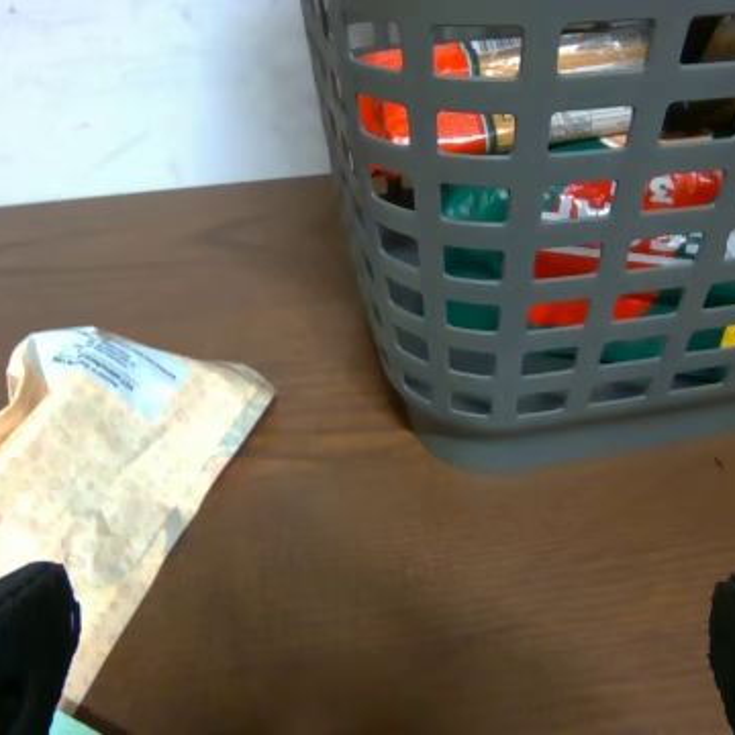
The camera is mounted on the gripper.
Suppose two copies of the beige pouch at (3, 491) slid sideways at the same speed in opposite directions. Which way, left or right, is the one that exits the photo last going?
right
If the gripper pushed the beige pouch at (3, 491) sideways away from itself, which way would the beige pouch at (3, 491) slide, right or left, from the camera's view?
left
If this image were displayed mirrored, would the part of the container at (656, 388) show up on the left or right half?
left
Is a left pan the correct fix for the container at (656, 388) being off-centre?
no
